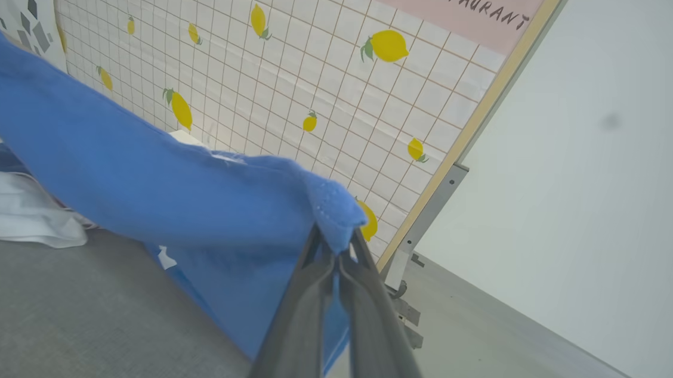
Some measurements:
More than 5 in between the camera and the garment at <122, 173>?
Yes
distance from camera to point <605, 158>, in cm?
60.7
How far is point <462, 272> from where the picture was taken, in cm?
84.7
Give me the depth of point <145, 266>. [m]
0.270
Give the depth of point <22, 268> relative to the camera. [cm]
21.8
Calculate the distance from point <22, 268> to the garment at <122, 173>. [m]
0.165
